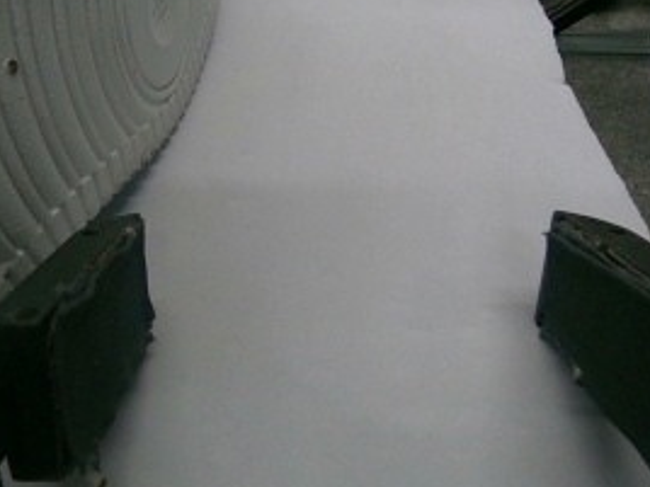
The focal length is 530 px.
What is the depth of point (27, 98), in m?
0.086
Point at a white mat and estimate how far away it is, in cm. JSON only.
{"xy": [367, 105], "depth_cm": 14.5}
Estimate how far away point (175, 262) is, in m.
0.115
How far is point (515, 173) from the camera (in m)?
0.127
